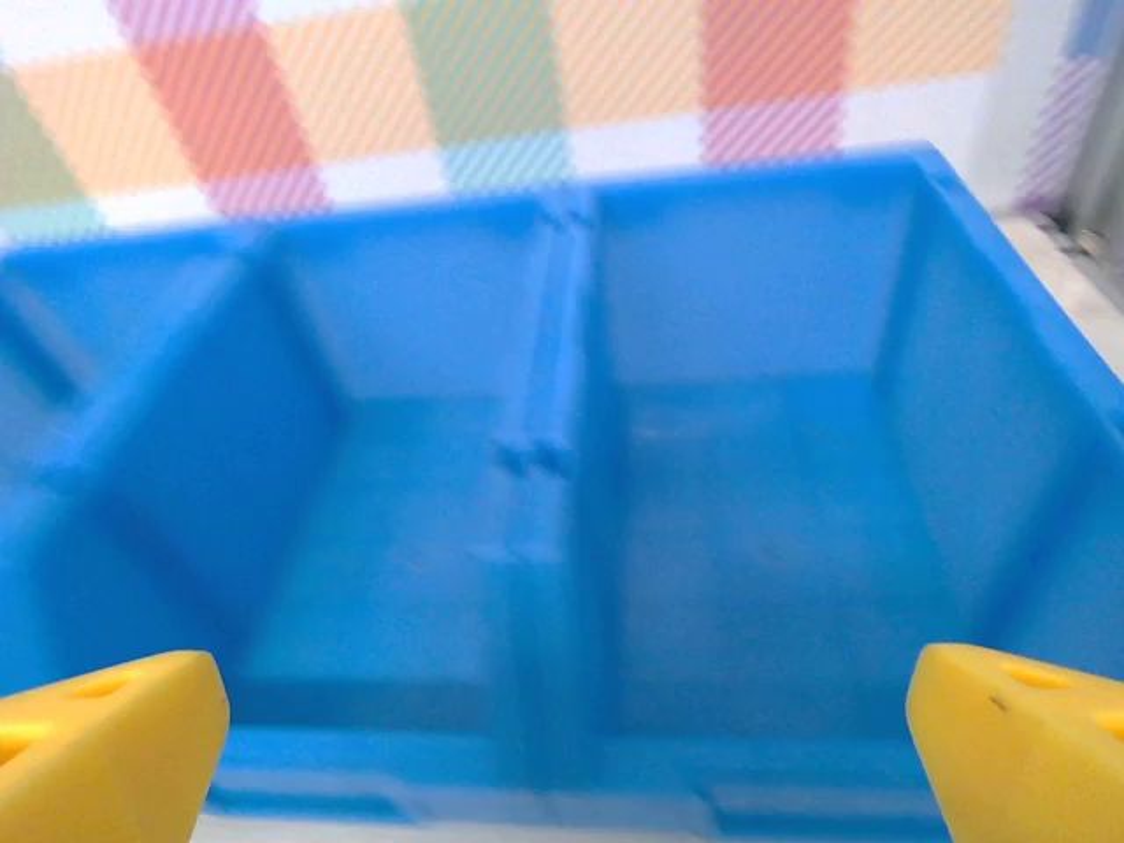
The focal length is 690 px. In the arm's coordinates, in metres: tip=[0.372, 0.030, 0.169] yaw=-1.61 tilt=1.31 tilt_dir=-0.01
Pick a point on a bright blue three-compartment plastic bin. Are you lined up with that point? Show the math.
Bright blue three-compartment plastic bin: at (554, 439)
Going straight down, the gripper lands: below the image
Error right in the image ≈ -0.008 m
Error up in the image ≈ 0.094 m
Image right, in the arm's axes = (cos(yaw), sin(yaw)) = (cos(-1.61), sin(-1.61)) = (-0.039, -0.999)
Image up, in the arm's axes = (-sin(yaw), cos(yaw)) = (0.999, -0.039)
Move = error right · image right + error up · image up = -0.008 · (-0.039, -0.999) + 0.094 · (0.999, -0.039) = (0.094, 0.004) m
Target = tip + move = (0.372, 0.030) + (0.094, 0.004) = (0.466, 0.034) m
Length of the move = √(0.094² + 0.004²) = 0.094 m
Lined up (within 0.02 m)? 0.094 ≥ 0.02, so no
